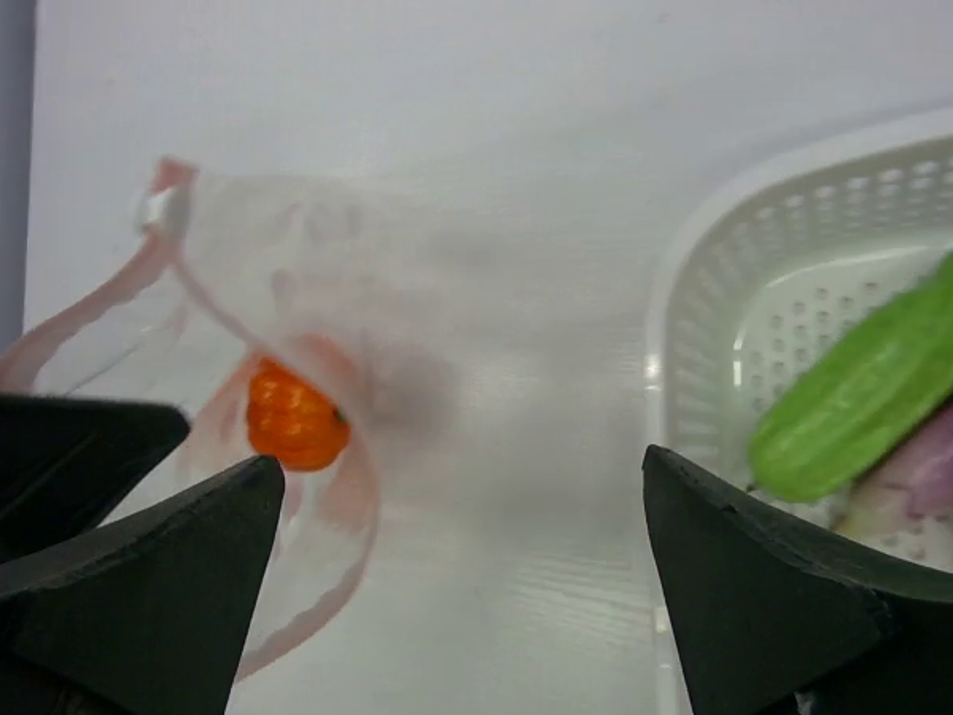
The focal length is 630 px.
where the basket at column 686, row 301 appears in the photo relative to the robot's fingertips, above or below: above
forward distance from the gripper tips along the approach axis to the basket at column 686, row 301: 12.3 cm
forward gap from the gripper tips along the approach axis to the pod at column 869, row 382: 8.5 cm
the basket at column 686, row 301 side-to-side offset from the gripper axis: right: 9.5 cm
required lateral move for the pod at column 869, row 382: right
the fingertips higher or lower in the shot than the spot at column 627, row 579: higher
